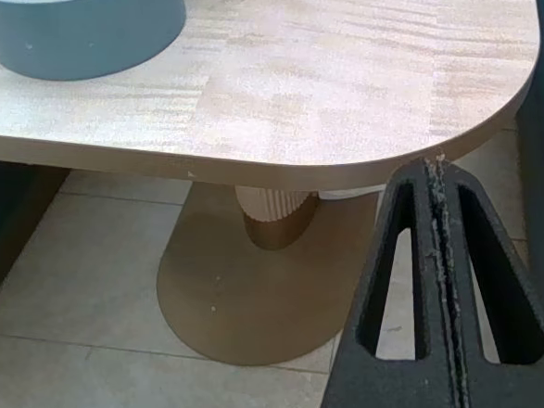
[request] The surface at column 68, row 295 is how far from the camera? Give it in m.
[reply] 1.197
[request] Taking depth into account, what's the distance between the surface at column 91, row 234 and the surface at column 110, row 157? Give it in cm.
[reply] 98.6
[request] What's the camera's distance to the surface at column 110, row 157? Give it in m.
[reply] 0.341
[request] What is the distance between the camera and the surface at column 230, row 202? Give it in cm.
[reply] 127.9
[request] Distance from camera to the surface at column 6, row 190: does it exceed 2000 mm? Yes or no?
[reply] no
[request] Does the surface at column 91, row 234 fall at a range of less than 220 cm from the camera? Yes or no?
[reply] yes
